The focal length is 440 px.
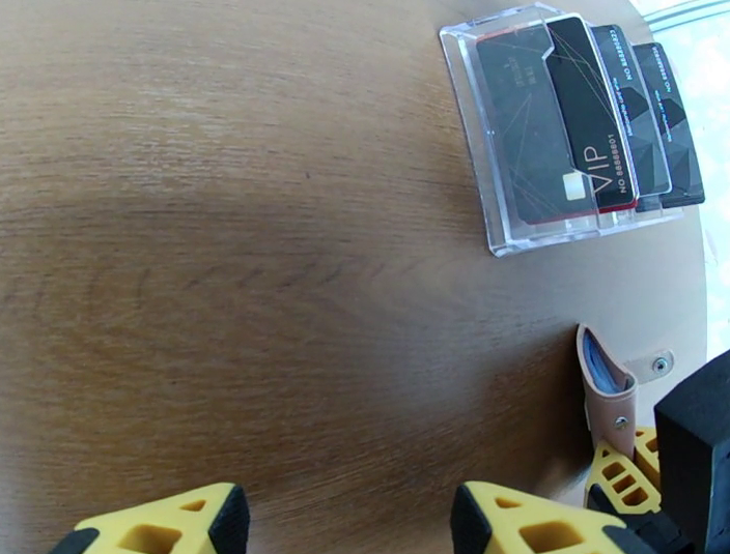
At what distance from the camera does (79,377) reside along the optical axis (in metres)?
0.088

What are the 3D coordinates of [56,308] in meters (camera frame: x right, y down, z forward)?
(-0.075, 0.007, 0.086)

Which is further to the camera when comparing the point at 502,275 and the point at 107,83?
the point at 502,275

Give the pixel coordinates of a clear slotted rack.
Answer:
[492, 196]

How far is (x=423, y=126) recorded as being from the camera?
0.518 ft

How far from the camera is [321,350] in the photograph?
12.8cm

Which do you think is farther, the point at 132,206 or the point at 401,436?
the point at 401,436

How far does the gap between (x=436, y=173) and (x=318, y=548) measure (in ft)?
0.457

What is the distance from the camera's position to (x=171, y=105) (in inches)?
4.15

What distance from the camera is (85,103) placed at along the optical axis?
9.1 cm

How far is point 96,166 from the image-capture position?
0.307 ft

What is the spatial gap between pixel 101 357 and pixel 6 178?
0.176 ft

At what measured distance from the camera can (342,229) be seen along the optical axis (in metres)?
0.135

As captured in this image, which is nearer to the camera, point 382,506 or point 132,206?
point 132,206

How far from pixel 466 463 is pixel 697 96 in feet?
2.465

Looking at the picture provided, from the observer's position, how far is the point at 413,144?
15.4 cm

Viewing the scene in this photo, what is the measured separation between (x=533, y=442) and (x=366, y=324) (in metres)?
0.116

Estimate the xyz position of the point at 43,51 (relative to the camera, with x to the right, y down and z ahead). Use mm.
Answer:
(-90, -64, 82)
